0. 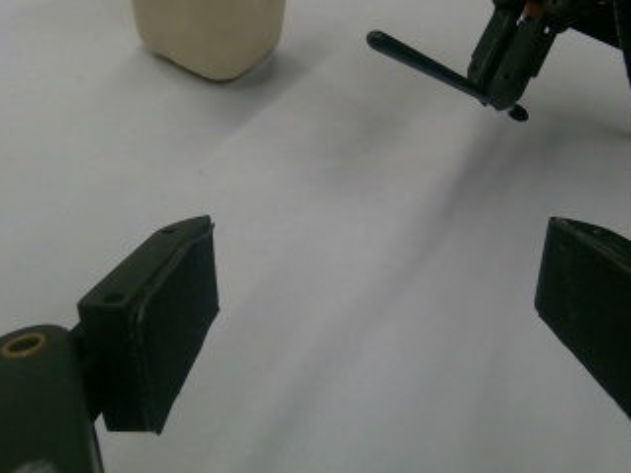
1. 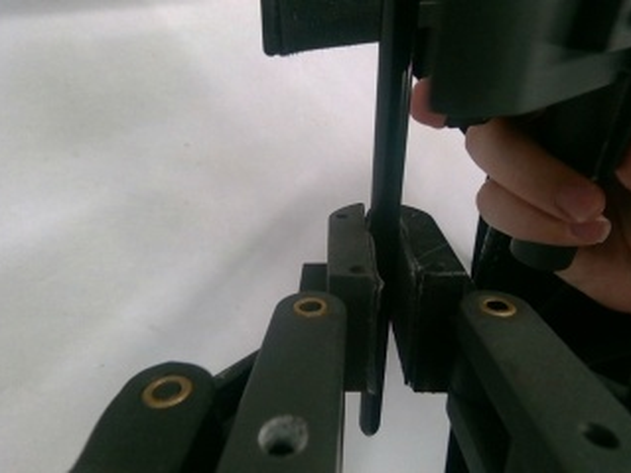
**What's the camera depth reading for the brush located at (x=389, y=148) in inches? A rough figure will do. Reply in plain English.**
It's about 3 inches away.

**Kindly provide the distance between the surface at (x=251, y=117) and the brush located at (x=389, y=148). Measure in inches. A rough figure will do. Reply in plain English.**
About 6 inches apart.

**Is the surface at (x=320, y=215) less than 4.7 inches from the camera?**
No.

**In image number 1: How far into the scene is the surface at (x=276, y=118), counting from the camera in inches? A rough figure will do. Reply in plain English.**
Estimated at 10 inches.

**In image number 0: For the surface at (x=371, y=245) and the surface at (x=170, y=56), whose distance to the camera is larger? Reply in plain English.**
The surface at (x=170, y=56) lies farther out.

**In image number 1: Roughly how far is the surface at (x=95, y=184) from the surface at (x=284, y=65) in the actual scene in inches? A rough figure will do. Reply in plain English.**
My estimate is 7 inches.

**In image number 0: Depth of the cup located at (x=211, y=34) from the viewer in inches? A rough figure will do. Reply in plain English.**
Estimated at 10 inches.

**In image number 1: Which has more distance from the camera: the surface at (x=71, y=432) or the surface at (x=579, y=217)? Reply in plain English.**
Probably the surface at (x=579, y=217).

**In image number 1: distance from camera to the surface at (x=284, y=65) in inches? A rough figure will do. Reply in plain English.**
It's about 11 inches away.

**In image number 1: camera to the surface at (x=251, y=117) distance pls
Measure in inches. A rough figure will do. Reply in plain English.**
Maybe 9 inches.

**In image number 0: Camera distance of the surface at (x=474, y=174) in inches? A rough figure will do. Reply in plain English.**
Looks like 11 inches.

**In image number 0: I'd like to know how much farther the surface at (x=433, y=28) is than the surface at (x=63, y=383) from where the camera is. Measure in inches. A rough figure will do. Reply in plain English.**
13 inches.

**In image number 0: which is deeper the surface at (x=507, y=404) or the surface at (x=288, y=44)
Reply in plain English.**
That would be the surface at (x=288, y=44).

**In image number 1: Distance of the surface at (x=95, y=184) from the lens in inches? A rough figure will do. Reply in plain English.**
Roughly 6 inches from the viewpoint.

